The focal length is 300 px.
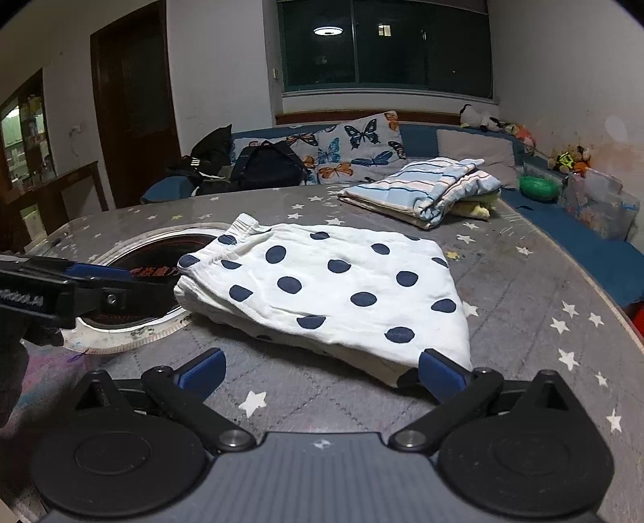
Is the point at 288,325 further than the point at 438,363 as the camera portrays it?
Yes

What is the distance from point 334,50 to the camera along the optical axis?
6.986ft

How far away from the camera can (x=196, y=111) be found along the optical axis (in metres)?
1.88

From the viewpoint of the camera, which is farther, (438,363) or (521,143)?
(521,143)

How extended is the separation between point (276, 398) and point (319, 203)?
392mm

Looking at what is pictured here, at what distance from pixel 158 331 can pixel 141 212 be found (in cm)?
48.6

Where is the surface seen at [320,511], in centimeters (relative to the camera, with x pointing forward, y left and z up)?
(3.8, 0.0, -3.9)

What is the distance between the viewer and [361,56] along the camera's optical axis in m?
2.15

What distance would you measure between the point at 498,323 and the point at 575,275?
0.587ft

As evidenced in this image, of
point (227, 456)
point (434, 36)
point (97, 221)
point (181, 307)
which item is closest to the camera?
point (227, 456)

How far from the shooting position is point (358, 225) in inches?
16.77

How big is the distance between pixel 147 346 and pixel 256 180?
4.905ft

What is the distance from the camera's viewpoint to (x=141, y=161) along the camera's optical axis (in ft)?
7.16

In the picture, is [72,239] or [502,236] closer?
[502,236]

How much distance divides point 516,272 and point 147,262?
49.6 cm

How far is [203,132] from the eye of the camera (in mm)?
1972

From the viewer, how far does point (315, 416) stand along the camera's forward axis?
0.18 m

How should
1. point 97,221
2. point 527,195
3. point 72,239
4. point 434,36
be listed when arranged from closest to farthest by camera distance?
point 72,239, point 97,221, point 527,195, point 434,36

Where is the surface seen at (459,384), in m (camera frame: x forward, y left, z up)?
(0.091, -0.048, -0.037)

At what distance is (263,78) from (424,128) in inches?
46.81

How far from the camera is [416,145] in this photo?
1.81 metres

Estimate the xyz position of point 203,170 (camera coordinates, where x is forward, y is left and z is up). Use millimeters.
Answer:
(1587, 701, 635)

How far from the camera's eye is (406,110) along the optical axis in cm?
222.3
